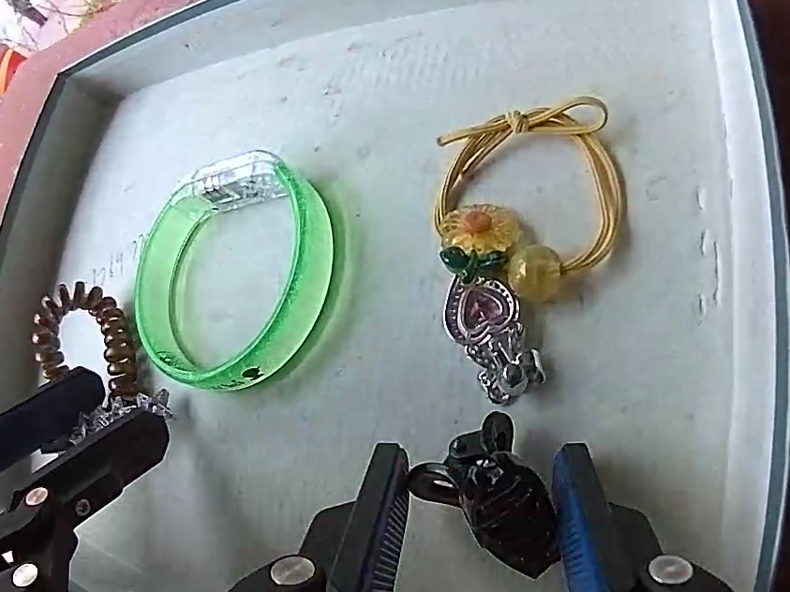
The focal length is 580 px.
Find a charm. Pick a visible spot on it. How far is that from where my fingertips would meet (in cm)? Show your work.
Where the fingertips would meet: at (482, 477), depth: about 12.9 cm
Charm: at (480, 318), depth: about 13.6 cm
Ahead = object depth - fingertip depth = 13.6 - 12.9 = 0.7 cm
Right of the fingertips: about 0.0 cm
Down from the fingertips: about -3.6 cm
Total distance = sqrt(ahead^2 + right^2 + down^2) = sqrt(0.7^2 + 0.0^2 + (-3.6)^2) = 3.7 cm
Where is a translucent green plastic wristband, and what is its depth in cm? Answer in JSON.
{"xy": [245, 179], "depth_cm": 16.7}
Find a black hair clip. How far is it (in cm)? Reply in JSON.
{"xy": [505, 505], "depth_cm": 10.8}
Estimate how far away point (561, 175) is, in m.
0.15
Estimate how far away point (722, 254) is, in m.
0.13
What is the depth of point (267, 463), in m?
0.15
